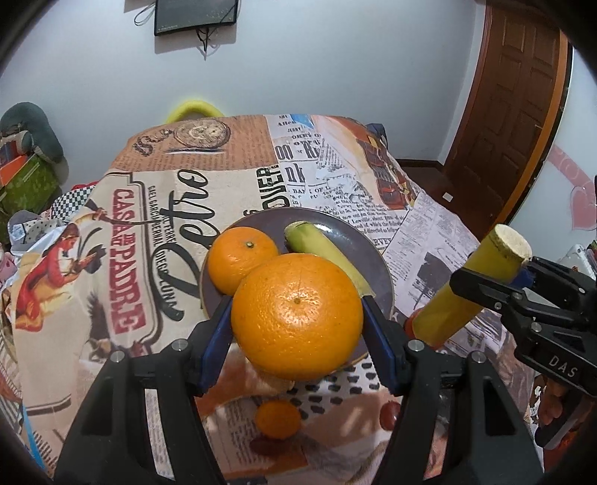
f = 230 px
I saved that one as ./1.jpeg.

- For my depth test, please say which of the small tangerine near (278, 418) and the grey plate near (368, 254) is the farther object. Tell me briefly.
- The grey plate lies farther out.
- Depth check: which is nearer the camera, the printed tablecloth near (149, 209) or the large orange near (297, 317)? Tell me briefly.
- The large orange, I think.
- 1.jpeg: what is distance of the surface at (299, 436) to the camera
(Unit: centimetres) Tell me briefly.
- That's 13.3 centimeters.
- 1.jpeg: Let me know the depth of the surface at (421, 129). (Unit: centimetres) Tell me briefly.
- The camera is 156.4 centimeters from the surface at (421, 129).
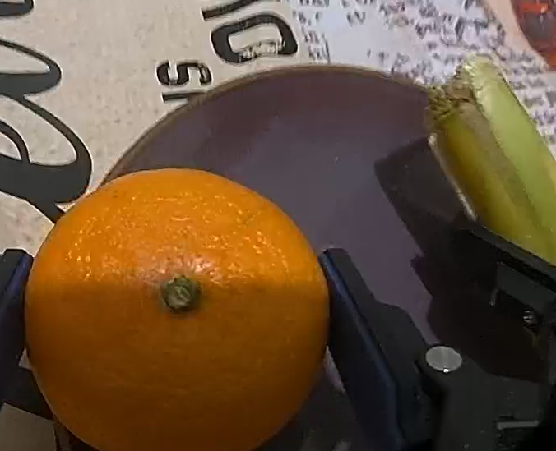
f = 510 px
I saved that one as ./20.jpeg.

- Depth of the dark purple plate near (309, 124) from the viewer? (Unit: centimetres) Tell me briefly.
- About 17.9 centimeters from the camera.
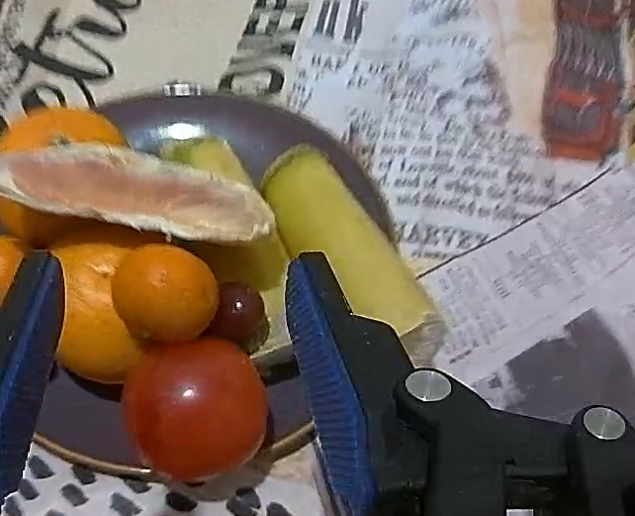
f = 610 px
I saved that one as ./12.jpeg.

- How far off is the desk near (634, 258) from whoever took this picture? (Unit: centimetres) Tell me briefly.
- I'd say 27.7 centimeters.
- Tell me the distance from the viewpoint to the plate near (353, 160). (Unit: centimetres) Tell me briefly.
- About 28.5 centimeters from the camera.
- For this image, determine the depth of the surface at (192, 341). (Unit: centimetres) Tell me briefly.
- I'd estimate 19.5 centimeters.
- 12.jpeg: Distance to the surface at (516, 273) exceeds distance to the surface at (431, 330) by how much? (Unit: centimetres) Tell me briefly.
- Just about 6.1 centimeters.
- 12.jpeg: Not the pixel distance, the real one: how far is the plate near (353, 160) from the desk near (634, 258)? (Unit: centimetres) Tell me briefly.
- That's roughly 15.1 centimeters.
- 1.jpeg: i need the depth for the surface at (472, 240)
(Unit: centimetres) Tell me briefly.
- It's about 34.0 centimeters away.
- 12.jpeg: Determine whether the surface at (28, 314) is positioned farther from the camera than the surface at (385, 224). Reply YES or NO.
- NO
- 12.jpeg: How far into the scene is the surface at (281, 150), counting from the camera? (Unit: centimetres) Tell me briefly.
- Estimated at 28.9 centimeters.
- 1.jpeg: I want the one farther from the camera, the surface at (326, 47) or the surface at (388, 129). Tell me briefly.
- The surface at (388, 129) is the farther one.
